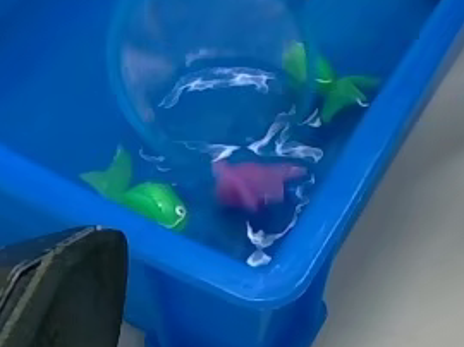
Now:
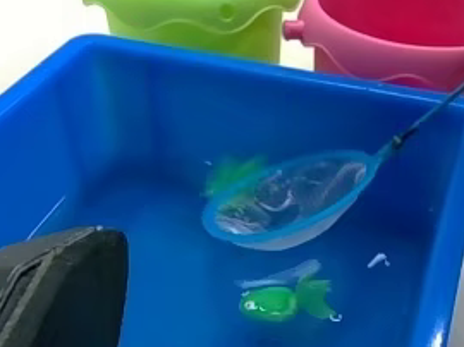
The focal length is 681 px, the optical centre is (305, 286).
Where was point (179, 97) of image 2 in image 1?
out of view
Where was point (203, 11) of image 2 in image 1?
out of view
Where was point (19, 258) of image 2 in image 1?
on the gripper
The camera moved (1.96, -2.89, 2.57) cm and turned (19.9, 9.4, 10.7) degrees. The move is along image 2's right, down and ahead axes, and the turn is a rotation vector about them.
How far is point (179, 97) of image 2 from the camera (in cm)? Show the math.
Match in image 1: out of view, so can't triangulate
Estimated depth ≈ 30.1 cm
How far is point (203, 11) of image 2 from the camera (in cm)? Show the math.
Match in image 1: out of view, so can't triangulate
Estimated depth ≈ 31.1 cm
